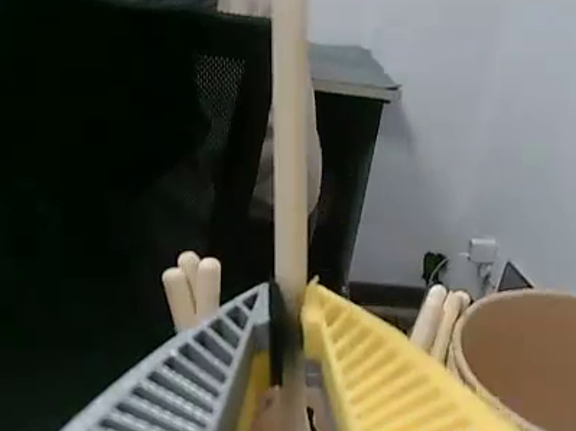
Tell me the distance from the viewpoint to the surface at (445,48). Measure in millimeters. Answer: The camera is 1684mm from the surface at (445,48).
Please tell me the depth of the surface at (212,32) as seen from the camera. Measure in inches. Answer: About 20.5in from the camera.
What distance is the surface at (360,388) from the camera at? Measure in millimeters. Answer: The camera is 101mm from the surface at (360,388).
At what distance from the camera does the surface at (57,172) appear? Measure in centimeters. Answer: Approximately 55.7cm.
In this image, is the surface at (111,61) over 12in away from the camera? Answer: Yes.
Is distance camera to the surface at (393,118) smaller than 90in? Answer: Yes.
